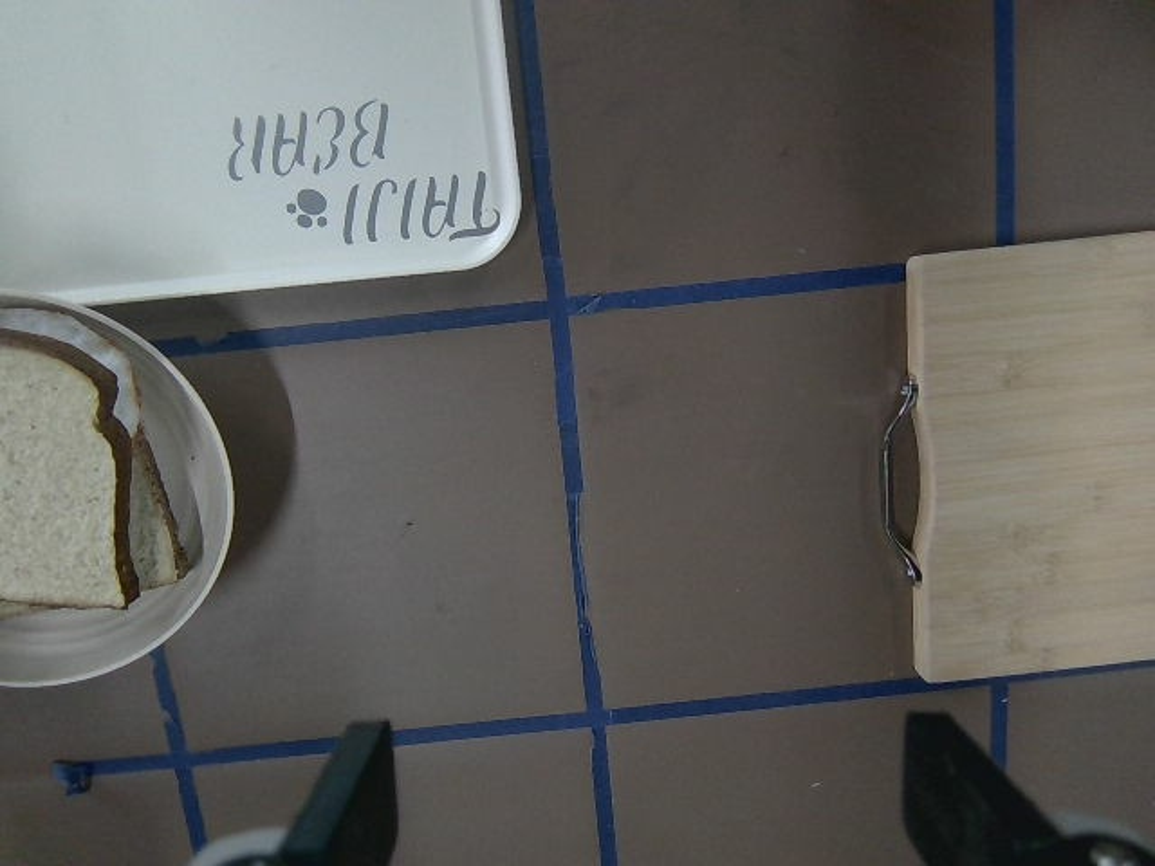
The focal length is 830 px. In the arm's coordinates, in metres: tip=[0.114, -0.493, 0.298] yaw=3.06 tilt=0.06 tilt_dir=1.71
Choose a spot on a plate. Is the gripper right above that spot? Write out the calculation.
Plate: at (203, 525)
Going straight down, the gripper lands at: (598, 460)
Offset right in the image ~ -0.215 m
Offset up in the image ~ -0.032 m
Image right, in the arm's axes = (cos(yaw), sin(yaw)) = (cos(3.06), sin(3.06)) = (-0.997, 0.082)
Image up, in the arm's axes = (-sin(yaw), cos(yaw)) = (-0.082, -0.997)
Move = offset right * image right + offset up * image up = -0.215 * (-0.997, 0.082) + (-0.032) * (-0.082, -0.997) = (0.217, 0.014) m
Target = tip + move = (0.114, -0.493) + (0.217, 0.014) = (0.331, -0.479) m
Distance to move = sqrt(0.217**2 + 0.014**2) = 0.217 m
Lined up (within 0.02 m)? 0.217 >= 0.02, so no
